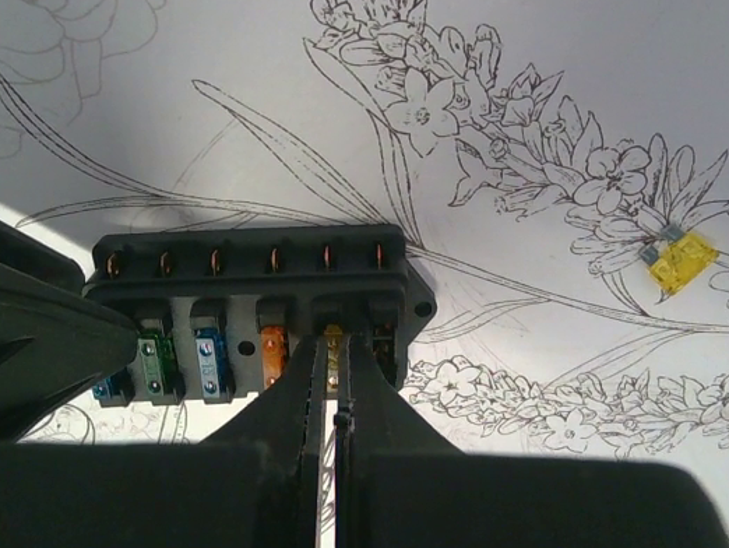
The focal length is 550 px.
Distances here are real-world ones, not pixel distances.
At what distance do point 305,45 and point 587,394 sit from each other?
152 mm

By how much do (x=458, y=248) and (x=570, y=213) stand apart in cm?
3.5

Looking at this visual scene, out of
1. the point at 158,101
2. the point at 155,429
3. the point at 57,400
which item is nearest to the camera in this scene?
the point at 57,400

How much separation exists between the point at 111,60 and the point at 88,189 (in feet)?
0.125

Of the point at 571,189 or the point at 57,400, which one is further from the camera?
the point at 571,189

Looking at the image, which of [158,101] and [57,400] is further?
[158,101]

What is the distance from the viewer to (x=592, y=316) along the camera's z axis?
0.188 meters

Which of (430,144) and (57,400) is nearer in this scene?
(57,400)

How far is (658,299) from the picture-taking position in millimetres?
186

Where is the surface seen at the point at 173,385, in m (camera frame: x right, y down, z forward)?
(-0.061, 0.035, 0.171)

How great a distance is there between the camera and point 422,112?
0.157m

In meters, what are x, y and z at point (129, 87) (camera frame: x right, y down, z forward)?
(-0.065, -0.052, 0.149)

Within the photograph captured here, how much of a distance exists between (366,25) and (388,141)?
1.24 inches

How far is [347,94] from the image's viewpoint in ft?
0.503

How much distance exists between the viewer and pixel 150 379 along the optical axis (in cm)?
16.7

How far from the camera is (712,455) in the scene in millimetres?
217

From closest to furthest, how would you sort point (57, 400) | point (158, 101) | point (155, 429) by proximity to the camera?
point (57, 400)
point (158, 101)
point (155, 429)

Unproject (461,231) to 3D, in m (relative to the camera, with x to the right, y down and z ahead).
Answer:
(0.030, -0.013, 0.172)

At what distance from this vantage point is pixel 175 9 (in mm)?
142

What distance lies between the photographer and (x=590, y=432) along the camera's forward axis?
0.209m

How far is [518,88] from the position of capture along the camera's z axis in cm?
15.6

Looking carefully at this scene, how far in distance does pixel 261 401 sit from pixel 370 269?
7.4 cm

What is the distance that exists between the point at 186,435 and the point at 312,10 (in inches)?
5.89
